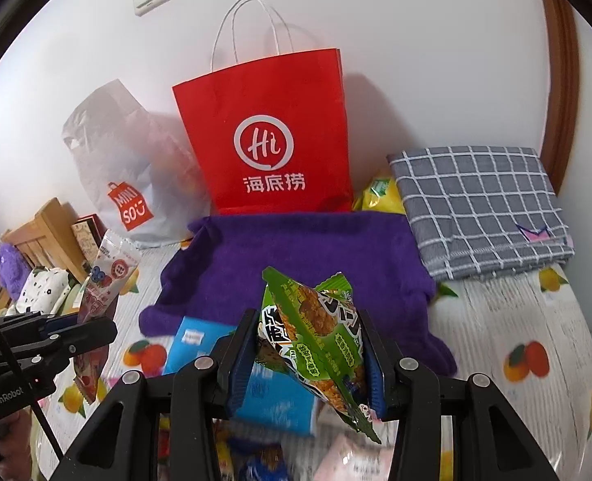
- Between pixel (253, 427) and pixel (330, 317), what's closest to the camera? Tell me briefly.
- Going with pixel (330, 317).
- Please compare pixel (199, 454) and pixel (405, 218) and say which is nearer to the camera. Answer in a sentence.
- That's pixel (199, 454).
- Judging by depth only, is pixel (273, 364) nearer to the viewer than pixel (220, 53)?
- Yep
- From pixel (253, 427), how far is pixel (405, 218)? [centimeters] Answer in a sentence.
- The distance is about 33.1 cm.
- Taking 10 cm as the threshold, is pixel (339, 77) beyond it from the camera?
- Yep
